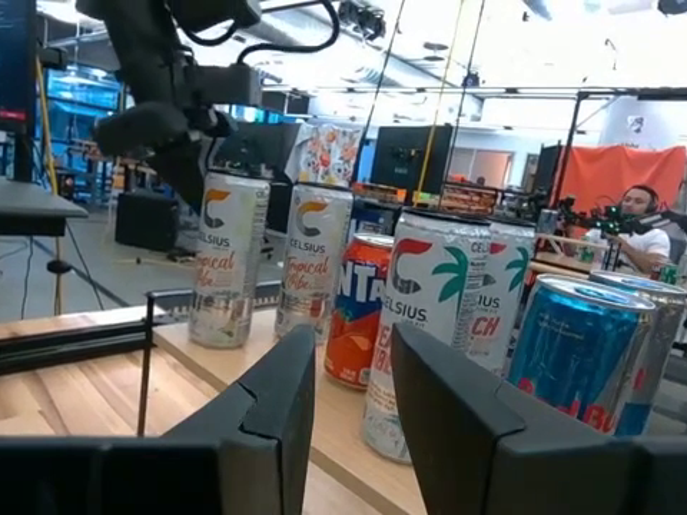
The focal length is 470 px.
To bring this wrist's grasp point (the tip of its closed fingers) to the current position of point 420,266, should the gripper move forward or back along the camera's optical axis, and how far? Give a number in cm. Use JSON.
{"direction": "forward", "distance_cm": 16.0}

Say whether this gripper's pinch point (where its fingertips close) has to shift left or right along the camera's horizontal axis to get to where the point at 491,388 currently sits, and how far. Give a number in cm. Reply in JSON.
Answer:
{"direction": "right", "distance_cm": 1.9}

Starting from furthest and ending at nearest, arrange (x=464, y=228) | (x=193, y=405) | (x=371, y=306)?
(x=193, y=405) > (x=371, y=306) > (x=464, y=228)

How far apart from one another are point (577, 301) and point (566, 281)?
29mm

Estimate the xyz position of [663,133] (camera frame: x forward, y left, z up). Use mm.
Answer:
(3767, -2495, 968)

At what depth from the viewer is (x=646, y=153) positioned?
11.856 feet

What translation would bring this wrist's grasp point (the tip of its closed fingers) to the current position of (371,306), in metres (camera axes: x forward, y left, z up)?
(0.252, -0.018, -0.019)

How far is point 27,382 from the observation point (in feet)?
1.821

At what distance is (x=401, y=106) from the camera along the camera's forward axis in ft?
17.572

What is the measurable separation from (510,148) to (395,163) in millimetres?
2583

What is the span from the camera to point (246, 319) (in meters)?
0.398

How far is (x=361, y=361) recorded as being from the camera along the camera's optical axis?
372mm

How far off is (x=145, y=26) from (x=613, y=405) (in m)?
0.416

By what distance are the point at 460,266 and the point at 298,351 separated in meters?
0.194

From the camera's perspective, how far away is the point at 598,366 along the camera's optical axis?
8.53 inches

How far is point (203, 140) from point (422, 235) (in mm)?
239

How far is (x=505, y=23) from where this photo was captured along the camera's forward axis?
4.815m

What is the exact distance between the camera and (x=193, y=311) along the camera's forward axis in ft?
1.348

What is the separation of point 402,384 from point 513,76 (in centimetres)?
550.7

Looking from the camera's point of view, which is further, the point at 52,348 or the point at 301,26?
the point at 301,26

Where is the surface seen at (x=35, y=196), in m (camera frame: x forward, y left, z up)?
(1.086, 0.757, 0.150)

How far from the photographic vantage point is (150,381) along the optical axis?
0.616 metres

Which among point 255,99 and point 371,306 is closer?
point 371,306

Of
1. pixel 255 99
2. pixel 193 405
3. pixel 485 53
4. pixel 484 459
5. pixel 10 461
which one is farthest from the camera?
pixel 485 53

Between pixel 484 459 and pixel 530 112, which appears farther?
pixel 530 112

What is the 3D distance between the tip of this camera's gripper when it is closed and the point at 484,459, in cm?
4.9

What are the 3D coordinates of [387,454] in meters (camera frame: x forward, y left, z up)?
(0.293, -0.027, -0.124)
